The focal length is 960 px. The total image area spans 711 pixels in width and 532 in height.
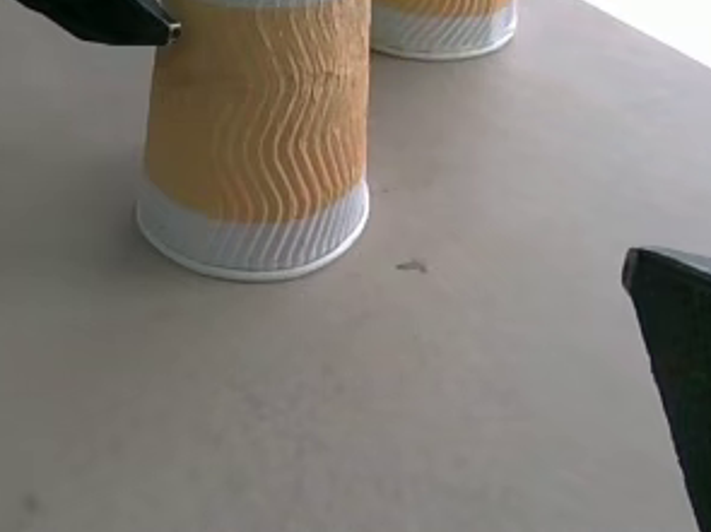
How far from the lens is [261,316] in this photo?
0.868 ft

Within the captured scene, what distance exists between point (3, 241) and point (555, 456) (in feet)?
0.537

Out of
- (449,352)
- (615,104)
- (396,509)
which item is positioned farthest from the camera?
(615,104)

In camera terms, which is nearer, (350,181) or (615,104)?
(350,181)

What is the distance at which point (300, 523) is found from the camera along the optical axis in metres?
0.219

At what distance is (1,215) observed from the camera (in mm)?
283

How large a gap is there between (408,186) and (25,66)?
0.153m

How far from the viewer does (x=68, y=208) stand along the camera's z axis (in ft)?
0.947

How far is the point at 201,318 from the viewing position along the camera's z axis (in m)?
0.261

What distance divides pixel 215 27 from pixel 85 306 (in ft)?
0.282

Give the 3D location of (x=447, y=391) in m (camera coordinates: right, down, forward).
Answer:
(0.022, 0.032, 0.252)

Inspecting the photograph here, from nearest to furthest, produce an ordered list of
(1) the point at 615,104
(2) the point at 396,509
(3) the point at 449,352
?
(2) the point at 396,509 → (3) the point at 449,352 → (1) the point at 615,104

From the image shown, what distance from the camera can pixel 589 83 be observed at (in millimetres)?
370

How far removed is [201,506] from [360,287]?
8.4 cm

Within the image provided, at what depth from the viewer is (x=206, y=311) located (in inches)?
10.39

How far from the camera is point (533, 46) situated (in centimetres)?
38.5

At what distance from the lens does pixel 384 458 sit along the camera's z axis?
0.771 feet

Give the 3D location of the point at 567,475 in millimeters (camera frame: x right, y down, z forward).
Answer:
(48, 48, 237)

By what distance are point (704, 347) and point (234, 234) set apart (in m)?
0.189

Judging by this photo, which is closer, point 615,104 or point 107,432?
point 107,432

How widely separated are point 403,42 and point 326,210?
0.393 feet

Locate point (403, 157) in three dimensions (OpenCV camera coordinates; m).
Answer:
(0.016, -0.037, 0.325)

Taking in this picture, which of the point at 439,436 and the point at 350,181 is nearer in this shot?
the point at 439,436
